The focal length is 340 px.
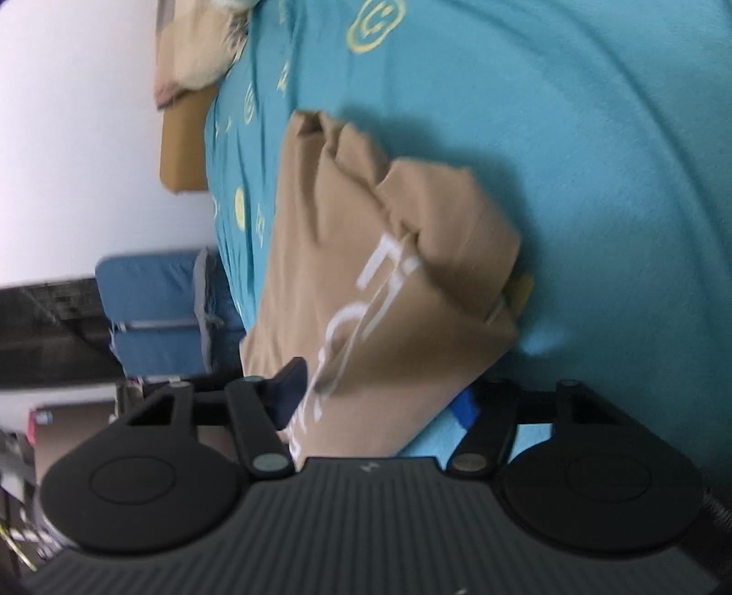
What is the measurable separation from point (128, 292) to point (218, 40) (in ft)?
3.690

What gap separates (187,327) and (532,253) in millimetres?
1706

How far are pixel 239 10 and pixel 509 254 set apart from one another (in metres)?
0.758

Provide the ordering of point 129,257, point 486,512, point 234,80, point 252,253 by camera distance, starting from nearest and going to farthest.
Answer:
1. point 486,512
2. point 252,253
3. point 234,80
4. point 129,257

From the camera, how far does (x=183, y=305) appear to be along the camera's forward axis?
1397 millimetres

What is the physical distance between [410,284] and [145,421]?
0.086 m

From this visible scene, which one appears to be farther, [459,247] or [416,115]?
[416,115]

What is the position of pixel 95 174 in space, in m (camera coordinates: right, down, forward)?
(-1.012, -0.402, 0.890)

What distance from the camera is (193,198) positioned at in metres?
1.178

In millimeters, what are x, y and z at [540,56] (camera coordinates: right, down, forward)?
(73, -99, 110)

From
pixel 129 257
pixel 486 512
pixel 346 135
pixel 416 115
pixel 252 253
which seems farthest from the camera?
pixel 129 257

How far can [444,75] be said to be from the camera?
0.523 ft

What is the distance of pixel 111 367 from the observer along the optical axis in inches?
61.63

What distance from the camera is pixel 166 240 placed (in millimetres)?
1236

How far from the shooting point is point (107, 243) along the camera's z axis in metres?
1.086

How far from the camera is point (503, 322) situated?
10.4cm

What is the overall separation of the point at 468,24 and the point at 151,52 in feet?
3.761

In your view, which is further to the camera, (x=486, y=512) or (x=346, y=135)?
(x=346, y=135)

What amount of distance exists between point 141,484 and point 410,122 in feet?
0.661

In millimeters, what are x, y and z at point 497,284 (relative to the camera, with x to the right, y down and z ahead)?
(41, 0, 106)

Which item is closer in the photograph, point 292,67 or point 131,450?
point 131,450

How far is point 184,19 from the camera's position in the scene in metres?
0.577

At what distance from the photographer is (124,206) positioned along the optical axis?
3.403ft
